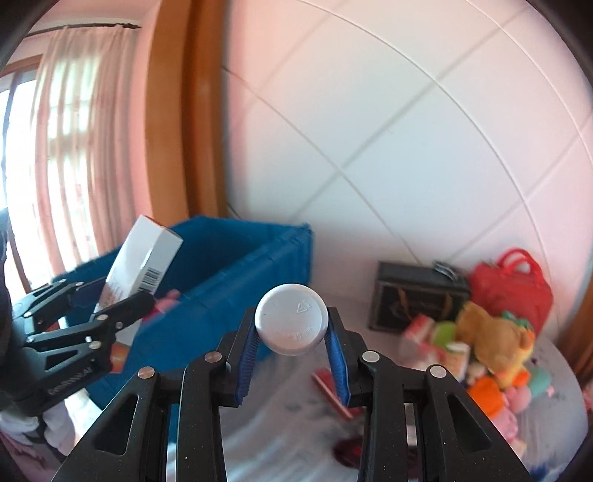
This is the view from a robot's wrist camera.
Is distance camera to the surface at (327,430) smaller than 20 centimeters? Yes or no? no
So is the surface at (434,350) further from the camera than 70 centimeters, would you say? Yes or no? no
From the camera, how far is the surface at (430,145)? Answer in a sentence. It's 49.7 centimeters away.
